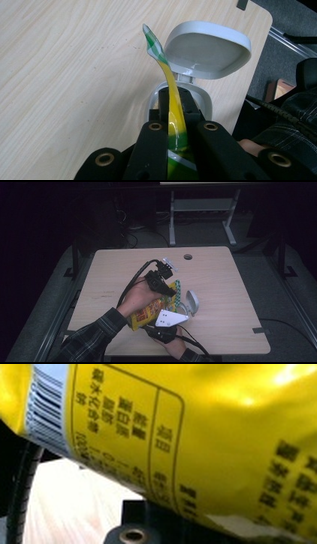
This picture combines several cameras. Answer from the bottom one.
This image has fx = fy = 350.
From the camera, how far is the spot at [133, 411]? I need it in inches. That's 2.4 in.
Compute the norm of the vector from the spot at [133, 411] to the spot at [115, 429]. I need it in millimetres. Around 6 mm.
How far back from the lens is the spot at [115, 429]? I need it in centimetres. The spot at [115, 429] sits about 6.5 cm away.
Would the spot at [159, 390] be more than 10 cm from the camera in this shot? No.
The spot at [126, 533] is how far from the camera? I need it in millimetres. I'd estimate 75 mm.
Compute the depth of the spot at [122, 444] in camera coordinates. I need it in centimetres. It's about 6.5 cm away.
